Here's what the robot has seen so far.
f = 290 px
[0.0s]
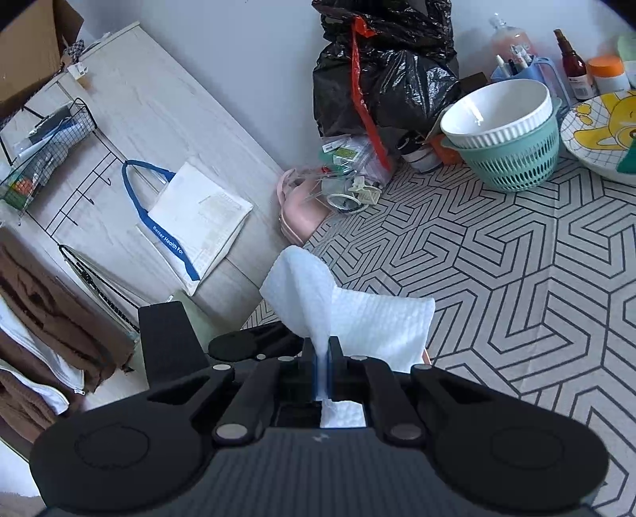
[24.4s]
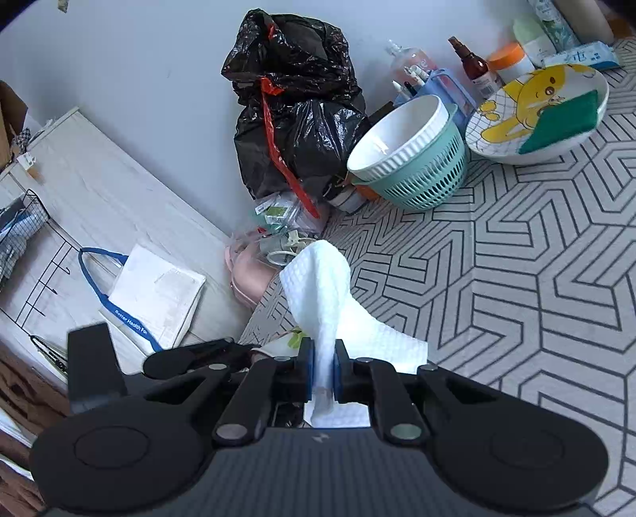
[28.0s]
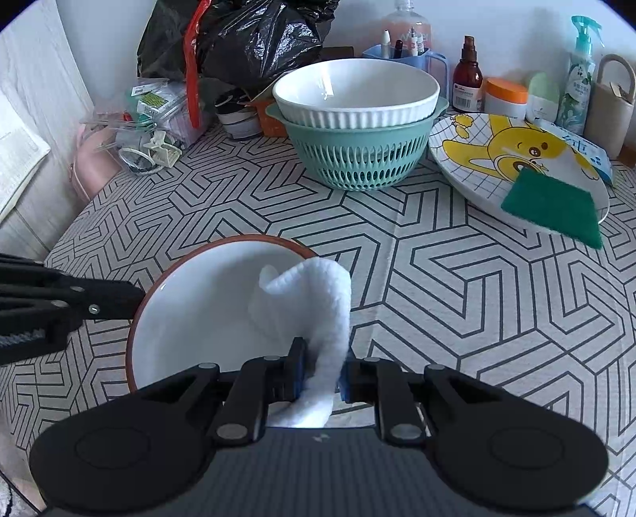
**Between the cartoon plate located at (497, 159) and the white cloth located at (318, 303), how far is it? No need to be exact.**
Around 28 centimeters.

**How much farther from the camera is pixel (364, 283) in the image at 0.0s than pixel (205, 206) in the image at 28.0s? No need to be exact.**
9 centimeters.

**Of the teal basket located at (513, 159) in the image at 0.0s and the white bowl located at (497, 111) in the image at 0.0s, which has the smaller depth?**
The teal basket.

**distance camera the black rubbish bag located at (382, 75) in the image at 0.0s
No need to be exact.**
Around 38 centimeters.

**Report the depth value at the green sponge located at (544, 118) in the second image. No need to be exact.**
Around 22 centimeters.

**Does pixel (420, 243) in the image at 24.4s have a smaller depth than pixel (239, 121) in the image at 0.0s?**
Yes.

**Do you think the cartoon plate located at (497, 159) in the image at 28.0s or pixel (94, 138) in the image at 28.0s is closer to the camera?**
The cartoon plate located at (497, 159) in the image at 28.0s.

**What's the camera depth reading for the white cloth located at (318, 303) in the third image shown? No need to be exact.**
Around 13 centimeters.

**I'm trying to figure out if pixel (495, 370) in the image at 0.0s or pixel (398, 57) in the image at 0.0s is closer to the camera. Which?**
Pixel (495, 370) in the image at 0.0s.

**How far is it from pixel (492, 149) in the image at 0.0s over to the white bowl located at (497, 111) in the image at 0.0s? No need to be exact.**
Around 11 centimeters.

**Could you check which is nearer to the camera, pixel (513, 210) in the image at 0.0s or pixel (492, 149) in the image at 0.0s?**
Pixel (492, 149) in the image at 0.0s.

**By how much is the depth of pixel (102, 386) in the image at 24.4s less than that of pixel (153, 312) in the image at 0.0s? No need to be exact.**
6 centimeters.

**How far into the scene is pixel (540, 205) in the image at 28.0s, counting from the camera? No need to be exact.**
Around 18 centimeters.

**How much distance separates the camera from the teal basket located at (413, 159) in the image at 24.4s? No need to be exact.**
Around 27 centimeters.

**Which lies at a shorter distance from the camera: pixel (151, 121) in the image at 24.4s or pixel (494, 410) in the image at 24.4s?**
Pixel (494, 410) in the image at 24.4s.

